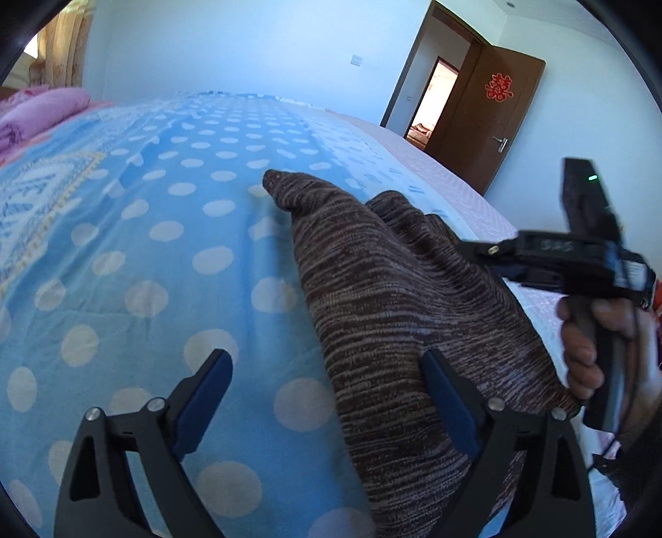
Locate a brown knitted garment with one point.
(396, 315)
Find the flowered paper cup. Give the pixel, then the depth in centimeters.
No flowered paper cup in view
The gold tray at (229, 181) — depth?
Not visible
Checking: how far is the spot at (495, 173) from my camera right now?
174cm
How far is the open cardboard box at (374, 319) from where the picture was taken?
No open cardboard box in view
